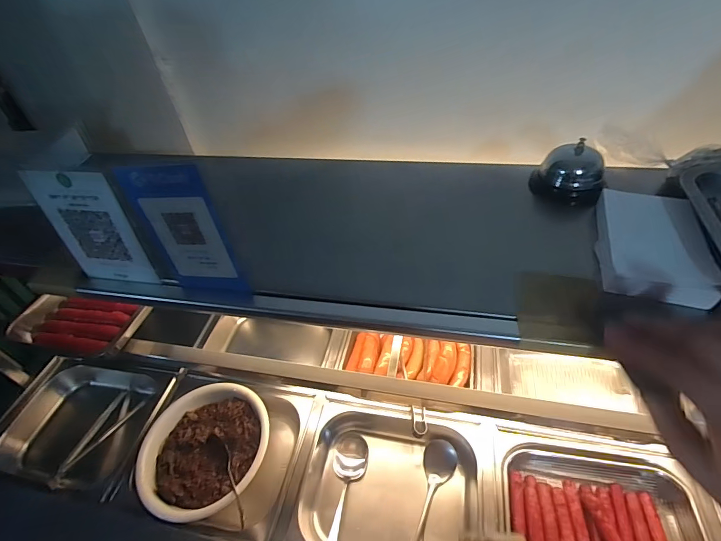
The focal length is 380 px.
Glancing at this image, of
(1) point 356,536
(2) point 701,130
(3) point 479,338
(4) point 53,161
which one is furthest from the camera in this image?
(1) point 356,536

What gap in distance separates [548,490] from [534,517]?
0.056 meters

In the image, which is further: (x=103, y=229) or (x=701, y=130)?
(x=701, y=130)

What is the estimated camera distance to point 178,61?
716 mm

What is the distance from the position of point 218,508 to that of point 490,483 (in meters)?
0.513

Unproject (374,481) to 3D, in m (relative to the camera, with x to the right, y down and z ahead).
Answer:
(0.028, 0.436, 0.778)

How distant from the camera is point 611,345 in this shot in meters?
0.256

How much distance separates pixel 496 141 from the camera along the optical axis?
0.710 meters

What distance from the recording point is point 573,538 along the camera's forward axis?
2.008 ft

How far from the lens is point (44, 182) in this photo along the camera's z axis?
1.127ft

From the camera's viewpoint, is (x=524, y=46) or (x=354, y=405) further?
(x=354, y=405)

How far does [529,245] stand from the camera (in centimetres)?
46.8

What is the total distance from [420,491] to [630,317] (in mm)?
674

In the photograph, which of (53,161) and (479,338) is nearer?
(479,338)

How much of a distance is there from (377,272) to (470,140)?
0.398 m

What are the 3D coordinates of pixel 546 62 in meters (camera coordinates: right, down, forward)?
(0.315, -0.351, 0.636)

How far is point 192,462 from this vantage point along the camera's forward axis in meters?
0.770

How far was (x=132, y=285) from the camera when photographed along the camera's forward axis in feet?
1.375

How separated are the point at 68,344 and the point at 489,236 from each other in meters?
0.684

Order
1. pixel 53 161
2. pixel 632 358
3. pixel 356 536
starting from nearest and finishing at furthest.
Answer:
pixel 632 358 → pixel 53 161 → pixel 356 536

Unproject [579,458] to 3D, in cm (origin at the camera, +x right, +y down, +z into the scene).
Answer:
(40.5, 34.8, 69.6)

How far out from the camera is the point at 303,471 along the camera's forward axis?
0.729 metres

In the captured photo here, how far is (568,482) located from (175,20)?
1.077 metres
